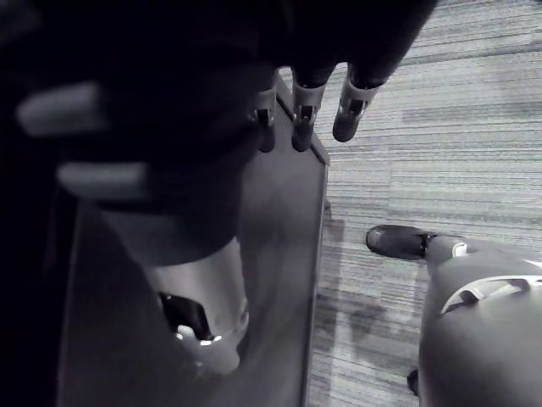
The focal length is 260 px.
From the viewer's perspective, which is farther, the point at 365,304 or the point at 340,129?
the point at 365,304

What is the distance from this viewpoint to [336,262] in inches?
24.08

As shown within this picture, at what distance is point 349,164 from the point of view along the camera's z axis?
612 millimetres

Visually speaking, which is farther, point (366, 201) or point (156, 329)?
point (366, 201)

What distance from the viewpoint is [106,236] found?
9.4 centimetres

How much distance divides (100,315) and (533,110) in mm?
761

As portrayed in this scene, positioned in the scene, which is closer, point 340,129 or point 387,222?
point 340,129

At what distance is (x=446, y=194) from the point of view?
0.543 m

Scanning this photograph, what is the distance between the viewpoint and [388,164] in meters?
0.582

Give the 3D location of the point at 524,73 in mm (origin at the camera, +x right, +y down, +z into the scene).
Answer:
(530, -281, 503)

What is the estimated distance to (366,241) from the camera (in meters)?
0.578

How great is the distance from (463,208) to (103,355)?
652 mm

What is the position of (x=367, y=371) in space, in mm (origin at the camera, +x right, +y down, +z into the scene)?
(227, 351, 560)

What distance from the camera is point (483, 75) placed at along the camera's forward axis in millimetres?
531

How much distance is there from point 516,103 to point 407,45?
650 mm

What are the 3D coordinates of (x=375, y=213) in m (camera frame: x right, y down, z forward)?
(0.258, 0.002, 0.589)

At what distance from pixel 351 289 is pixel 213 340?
56.5 cm

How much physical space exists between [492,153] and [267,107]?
1.969 feet

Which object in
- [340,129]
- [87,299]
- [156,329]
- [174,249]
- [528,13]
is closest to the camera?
[174,249]

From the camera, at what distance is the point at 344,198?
61.4 cm

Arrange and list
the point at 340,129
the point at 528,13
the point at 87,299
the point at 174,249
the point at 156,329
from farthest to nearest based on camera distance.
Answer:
the point at 528,13 > the point at 340,129 > the point at 156,329 > the point at 87,299 > the point at 174,249

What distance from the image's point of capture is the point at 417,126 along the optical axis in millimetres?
567

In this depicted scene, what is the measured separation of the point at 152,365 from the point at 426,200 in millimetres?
604
